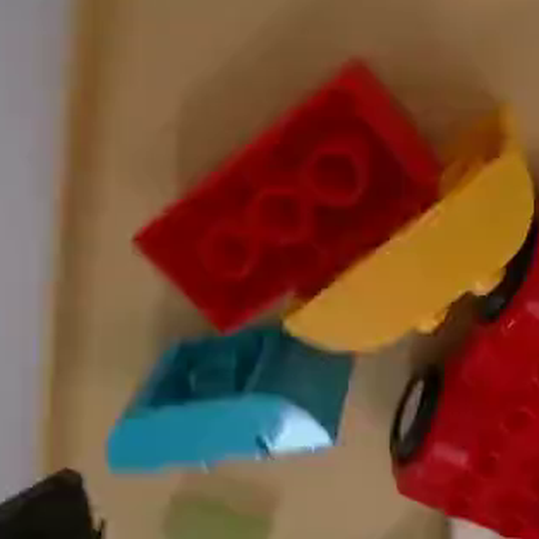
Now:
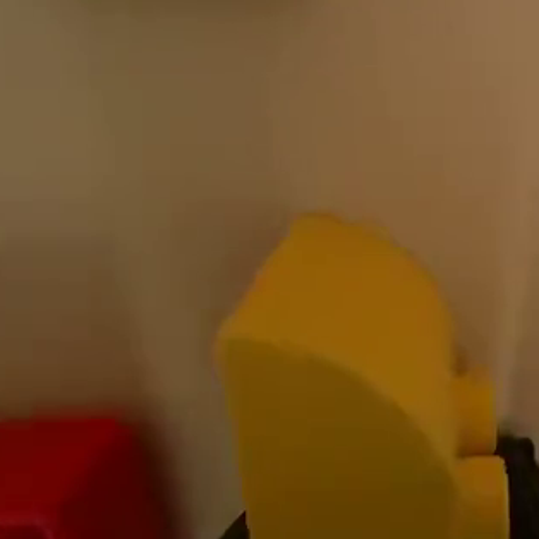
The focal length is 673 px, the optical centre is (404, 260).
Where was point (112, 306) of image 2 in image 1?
out of view
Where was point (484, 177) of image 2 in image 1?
out of view
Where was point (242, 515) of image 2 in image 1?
on the gripper
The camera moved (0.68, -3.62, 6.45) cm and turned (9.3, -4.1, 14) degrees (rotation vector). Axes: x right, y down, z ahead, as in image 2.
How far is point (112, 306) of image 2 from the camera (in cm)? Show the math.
In image 1: out of view, so can't triangulate
Estimated depth ~ 9.0 cm
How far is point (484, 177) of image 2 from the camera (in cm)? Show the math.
In image 1: out of view, so can't triangulate
Estimated depth ~ 8.1 cm
